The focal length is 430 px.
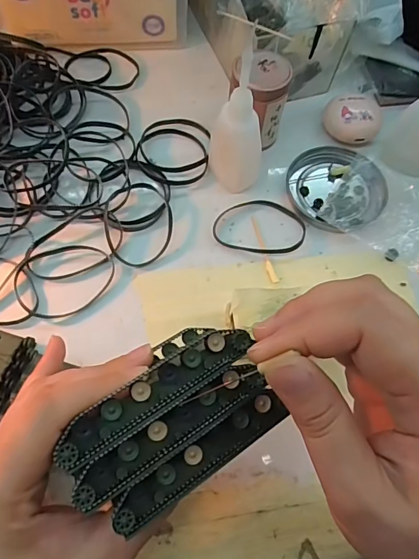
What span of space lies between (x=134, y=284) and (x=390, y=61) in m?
0.322

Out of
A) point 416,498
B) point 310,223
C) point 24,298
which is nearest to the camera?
point 416,498

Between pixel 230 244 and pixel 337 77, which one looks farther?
pixel 337 77

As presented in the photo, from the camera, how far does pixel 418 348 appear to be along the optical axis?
13.9 cm

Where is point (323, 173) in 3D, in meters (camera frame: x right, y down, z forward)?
(0.096, -0.089, 0.358)

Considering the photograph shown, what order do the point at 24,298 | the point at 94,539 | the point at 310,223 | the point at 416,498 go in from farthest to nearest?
the point at 310,223 → the point at 24,298 → the point at 94,539 → the point at 416,498

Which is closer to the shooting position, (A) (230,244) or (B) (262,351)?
(B) (262,351)

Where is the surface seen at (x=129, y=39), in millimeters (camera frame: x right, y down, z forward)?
(-75, -227, 404)

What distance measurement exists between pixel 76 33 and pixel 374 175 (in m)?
0.299

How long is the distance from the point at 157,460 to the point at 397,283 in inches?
8.94

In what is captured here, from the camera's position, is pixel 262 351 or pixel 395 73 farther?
pixel 395 73

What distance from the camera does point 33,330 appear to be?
285 mm

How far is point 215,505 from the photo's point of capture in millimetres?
249

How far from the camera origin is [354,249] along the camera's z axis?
0.320 meters

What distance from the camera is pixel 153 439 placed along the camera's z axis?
0.566 ft

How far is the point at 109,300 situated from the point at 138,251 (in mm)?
43

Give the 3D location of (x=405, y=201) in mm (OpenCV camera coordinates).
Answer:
(155, -62, 337)

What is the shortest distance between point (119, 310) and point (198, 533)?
146 millimetres

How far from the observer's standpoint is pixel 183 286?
308 mm

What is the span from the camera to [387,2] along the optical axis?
36.3 centimetres

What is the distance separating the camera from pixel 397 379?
141 millimetres

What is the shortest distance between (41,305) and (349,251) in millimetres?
225

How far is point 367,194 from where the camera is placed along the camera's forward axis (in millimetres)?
344
